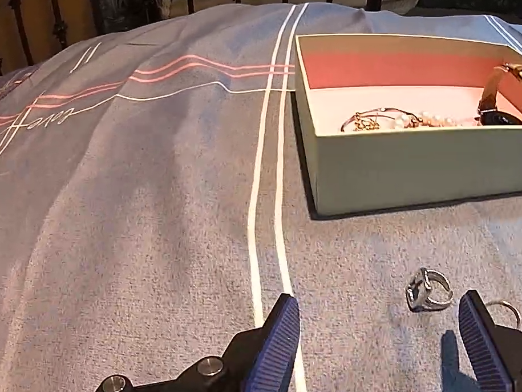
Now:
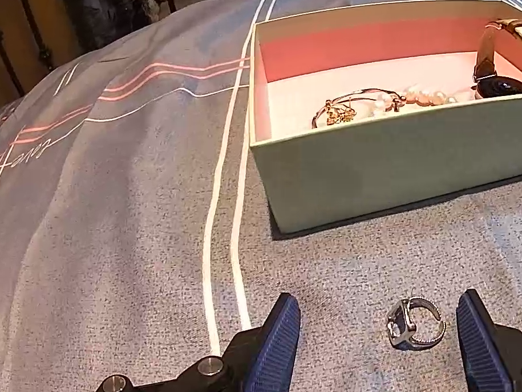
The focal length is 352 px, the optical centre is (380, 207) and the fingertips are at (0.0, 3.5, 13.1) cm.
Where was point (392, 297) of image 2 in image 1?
[410, 272]
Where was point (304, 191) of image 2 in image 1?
[340, 182]
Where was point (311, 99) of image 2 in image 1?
[339, 110]
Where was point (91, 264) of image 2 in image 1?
[130, 224]
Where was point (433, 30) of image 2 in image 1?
[447, 65]
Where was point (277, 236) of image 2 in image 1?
[315, 217]
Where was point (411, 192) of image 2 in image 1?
[425, 195]
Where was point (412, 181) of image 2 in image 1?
[426, 186]
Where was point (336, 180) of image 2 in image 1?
[366, 177]
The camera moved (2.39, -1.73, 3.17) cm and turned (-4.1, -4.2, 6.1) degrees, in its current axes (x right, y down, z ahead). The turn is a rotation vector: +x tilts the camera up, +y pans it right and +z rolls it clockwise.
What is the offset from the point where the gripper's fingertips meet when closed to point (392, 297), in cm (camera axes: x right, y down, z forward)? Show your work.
In image 1: (410, 272)
Lens distortion: small
Corrected for the turn = (410, 272) rotated by (4.1, 4.2, -6.1) degrees = (441, 242)
Shift in y = 242 - 297 = -55 px
Pixels from centre = 242 - 207 = 35 px
Depth = (focal length · move down - pixels from centre · move ahead) / shift = (352 · (-1.73) - 35 · 3.17) / (-55) = (-608.96 - 110.95) / (-55) = -719.91 / (-55) = 13.1 cm
Right of the camera = (x - centre x) · depth / focal length = (392 - 380) · 13.1 / 352 = 0.4 cm
Down from the camera = (y - centre y) · depth / focal length = (297 - 207) · 13.1 / 352 = 3.3 cm
From the fingertips = (right, down, depth) - fingertips = (0.4, 3.3, 13.1) - (0.0, 3.5, 13.1) = (0.4, -0.2, 0.0) cm
Between the fingers? yes
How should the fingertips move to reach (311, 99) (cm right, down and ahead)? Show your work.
In image 1: (339, 110)
Lens distortion: small
Corrected for the turn = (339, 110) rotated by (4.1, 4.2, -6.1) degrees = (353, 87)
Shift in x = 353 - 311 = 42 px
Pixels from centre = 353 - 380 = -27 px
Depth = (focal length · move right - pixels from centre · move ahead) / shift = (352 · 2.39 - (-27) · 3.17) / 42 = (841.28 - (-85.59)) / 42 = 926.87 / 42 = 22.1 cm
Right of the camera ≈ -4.5 cm
Down from the camera ≈ -7.2 cm
From the fingertips = (right, down, depth) - fingertips = (-4.5, -7.2, 22.1) - (0.0, 3.5, 13.1) = (-4.5, -10.7, 9.0) cm
Between the fingers? no
